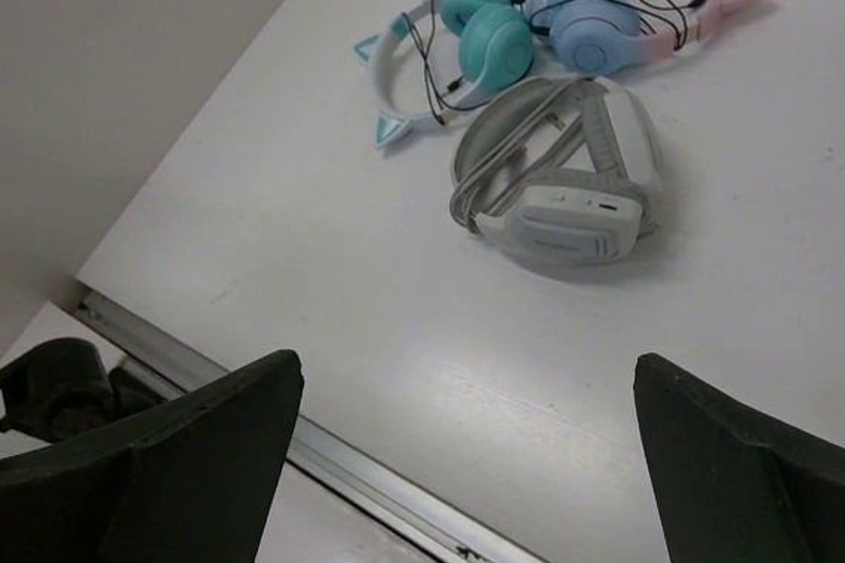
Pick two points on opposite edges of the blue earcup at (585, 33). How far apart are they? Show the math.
True size ~ 8.6 cm
Edges: (550, 33), (638, 33)
Size in the image = 638 - 550 = 88 px
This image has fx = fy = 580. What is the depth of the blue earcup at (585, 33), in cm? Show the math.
Distance from the camera = focal length * true size / size in the image = 580 * 8.6 / 88 = 56.7 cm
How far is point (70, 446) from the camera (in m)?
0.083
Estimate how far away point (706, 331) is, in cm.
46.8
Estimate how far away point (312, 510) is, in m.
0.506
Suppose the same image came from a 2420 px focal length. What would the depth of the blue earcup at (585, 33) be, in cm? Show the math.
Distance from the camera = focal length * true size / size in the image = 2420 * 8.6 / 88 = 236.5 cm
